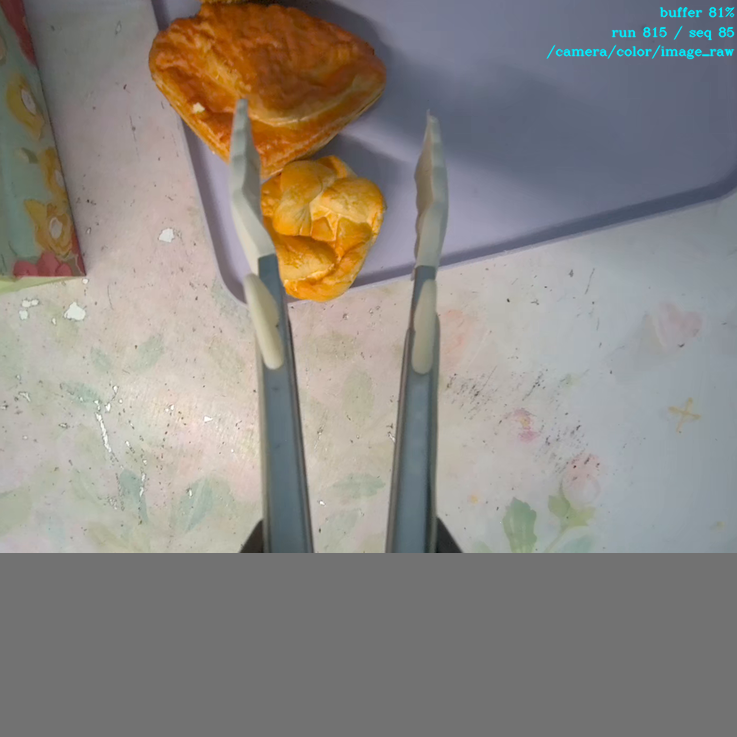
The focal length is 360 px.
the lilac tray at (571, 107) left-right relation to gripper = right
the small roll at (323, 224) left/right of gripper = left
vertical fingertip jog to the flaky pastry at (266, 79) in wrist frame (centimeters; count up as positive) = 11.4
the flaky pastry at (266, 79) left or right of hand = left
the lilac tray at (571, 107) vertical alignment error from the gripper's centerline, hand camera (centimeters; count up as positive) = 10.5
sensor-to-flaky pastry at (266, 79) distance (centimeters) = 19.8
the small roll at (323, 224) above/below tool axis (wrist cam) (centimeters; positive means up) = 4.2
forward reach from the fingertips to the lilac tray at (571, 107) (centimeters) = 22.5
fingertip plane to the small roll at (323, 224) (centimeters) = 17.0
